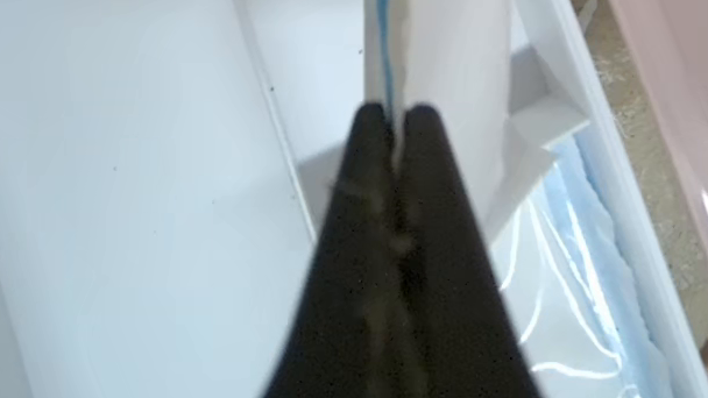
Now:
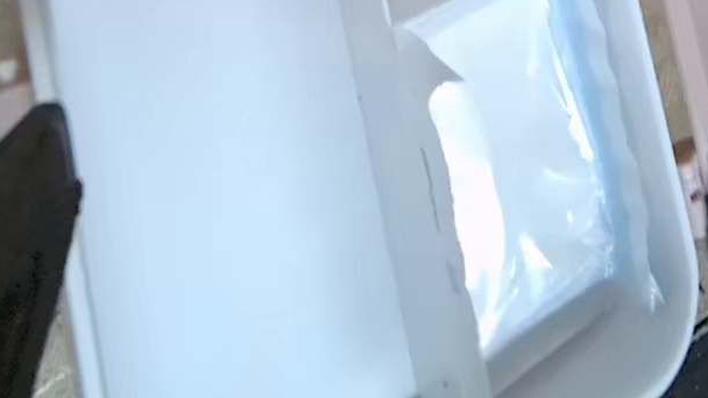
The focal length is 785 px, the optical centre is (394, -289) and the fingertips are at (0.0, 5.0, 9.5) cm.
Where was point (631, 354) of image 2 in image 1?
out of view
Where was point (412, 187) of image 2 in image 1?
out of view
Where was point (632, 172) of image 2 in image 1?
[661, 367]
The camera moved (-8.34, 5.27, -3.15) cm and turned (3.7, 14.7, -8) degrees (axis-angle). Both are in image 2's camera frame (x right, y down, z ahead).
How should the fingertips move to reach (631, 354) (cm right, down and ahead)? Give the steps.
Match in image 1: out of view, so can't triangulate
Depth ~ 21.2 cm
Right of the camera ~ 6.4 cm
Down from the camera ~ 16.3 cm
From the fingertips = (right, down, depth) - fingertips = (6.4, 16.3, 21.2) - (0.0, 5.0, 9.5) = (6.4, 11.3, 11.7) cm
Between the fingers? no
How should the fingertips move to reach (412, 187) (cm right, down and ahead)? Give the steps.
Match in image 1: out of view, so can't triangulate
Depth ~ 18.9 cm
Right of the camera ~ 0.4 cm
Down from the camera ~ 10.8 cm
From the fingertips = (right, down, depth) - fingertips = (0.4, 10.8, 18.9) - (0.0, 5.0, 9.5) = (0.4, 5.8, 9.4) cm
Between the fingers? no
